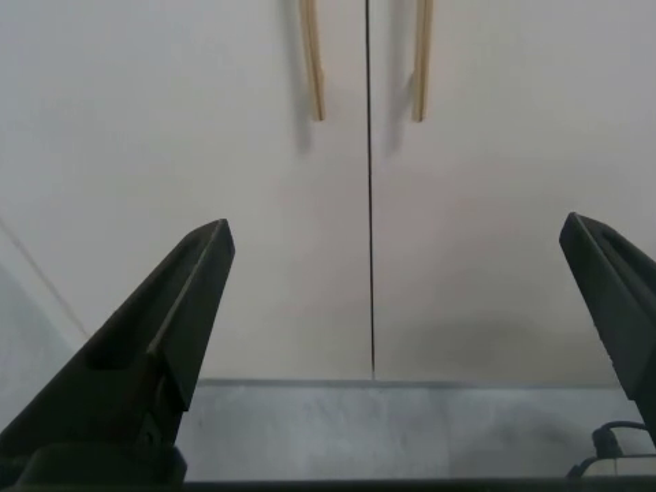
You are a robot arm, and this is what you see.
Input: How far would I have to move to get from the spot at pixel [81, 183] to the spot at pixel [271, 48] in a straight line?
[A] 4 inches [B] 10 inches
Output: B
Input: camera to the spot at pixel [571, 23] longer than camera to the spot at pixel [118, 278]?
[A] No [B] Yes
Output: A
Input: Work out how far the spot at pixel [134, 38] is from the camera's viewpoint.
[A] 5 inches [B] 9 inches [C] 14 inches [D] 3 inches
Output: C
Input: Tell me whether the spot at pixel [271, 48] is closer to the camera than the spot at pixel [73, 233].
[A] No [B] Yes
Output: B
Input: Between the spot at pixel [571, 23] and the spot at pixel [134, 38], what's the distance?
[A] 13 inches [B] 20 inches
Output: A
